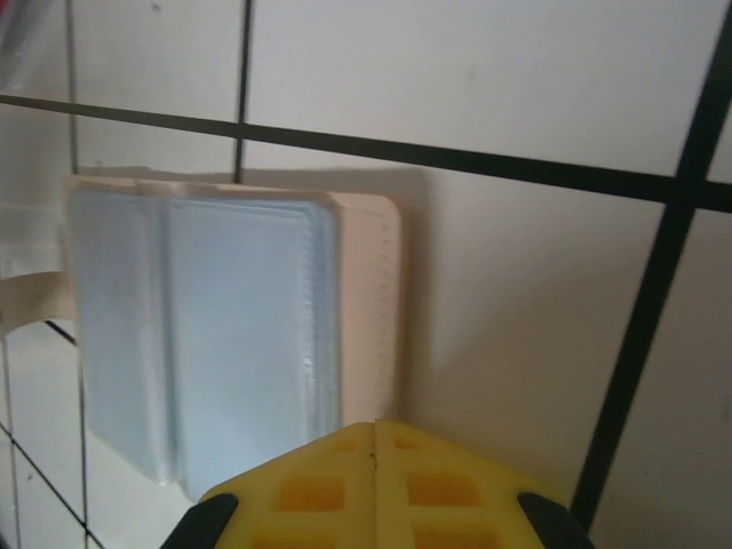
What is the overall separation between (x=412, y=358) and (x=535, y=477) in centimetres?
3.2

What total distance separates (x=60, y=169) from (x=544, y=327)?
7.79 inches

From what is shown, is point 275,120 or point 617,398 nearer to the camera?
point 617,398

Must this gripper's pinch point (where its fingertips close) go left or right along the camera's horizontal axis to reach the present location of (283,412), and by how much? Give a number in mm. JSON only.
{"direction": "left", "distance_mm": 22}

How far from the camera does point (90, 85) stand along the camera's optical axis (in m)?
0.161

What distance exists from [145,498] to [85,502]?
0.069 m

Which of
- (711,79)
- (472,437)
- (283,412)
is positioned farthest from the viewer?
(283,412)

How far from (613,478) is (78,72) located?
0.672ft

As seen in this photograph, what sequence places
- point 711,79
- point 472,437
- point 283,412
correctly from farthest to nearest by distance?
point 283,412, point 472,437, point 711,79

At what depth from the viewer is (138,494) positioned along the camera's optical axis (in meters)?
0.184

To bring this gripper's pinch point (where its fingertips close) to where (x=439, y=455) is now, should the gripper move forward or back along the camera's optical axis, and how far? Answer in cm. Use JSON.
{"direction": "back", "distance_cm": 1.9}

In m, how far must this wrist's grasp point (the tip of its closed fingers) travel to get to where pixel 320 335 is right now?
0.026

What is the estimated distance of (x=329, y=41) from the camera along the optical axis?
98mm

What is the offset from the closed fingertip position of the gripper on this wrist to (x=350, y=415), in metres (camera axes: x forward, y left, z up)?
(0.008, 0.005, 0.004)

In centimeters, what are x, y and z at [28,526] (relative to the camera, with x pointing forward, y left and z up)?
(28.2, 21.2, -15.5)

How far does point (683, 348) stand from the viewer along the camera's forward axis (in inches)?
2.66

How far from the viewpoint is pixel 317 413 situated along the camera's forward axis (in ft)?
0.344

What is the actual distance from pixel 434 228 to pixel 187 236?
7.2 cm

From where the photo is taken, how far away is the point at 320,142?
0.338 ft

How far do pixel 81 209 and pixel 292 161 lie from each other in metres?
0.101

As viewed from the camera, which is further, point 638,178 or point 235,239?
point 235,239

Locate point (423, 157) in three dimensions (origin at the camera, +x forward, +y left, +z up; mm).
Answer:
(88, -11, 24)

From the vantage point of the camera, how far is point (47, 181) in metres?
0.194

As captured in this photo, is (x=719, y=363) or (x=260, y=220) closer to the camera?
(x=719, y=363)

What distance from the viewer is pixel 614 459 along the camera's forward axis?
0.075 meters

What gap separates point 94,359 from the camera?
0.566 ft

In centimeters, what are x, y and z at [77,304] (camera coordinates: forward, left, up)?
(17.7, 11.4, -1.0)
